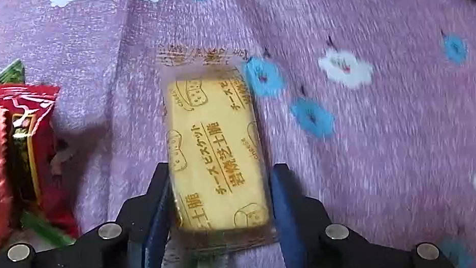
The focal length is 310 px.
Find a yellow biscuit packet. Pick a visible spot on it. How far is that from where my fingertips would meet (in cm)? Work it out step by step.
Where the fingertips would meet: at (221, 176), depth ≈ 12.9 cm
Yellow biscuit packet: at (214, 146), depth ≈ 12.0 cm
Ahead = object depth - fingertip depth = 12.0 - 12.9 = -0.9 cm
Right of the fingertips ≈ -0.3 cm
Down from the fingertips ≈ -1.5 cm
Total distance = √(ahead² + right² + down²) = √((-0.9)² + (-0.3)² + (-1.5)²) = 1.8 cm
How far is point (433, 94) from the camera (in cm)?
14.0
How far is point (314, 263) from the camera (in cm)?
6.9
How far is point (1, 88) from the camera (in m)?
0.11
